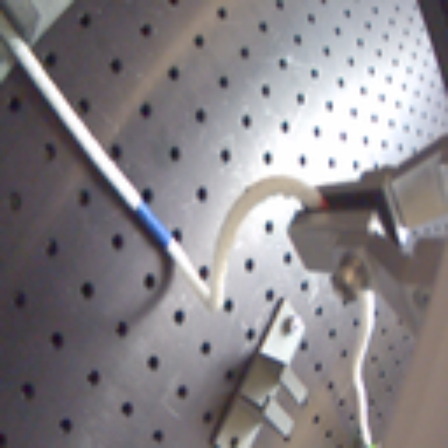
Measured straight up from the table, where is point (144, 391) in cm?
Measured up from the table, point (144, 391) is at 0.0 cm.
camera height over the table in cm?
The lens's height over the table is 18.4 cm.
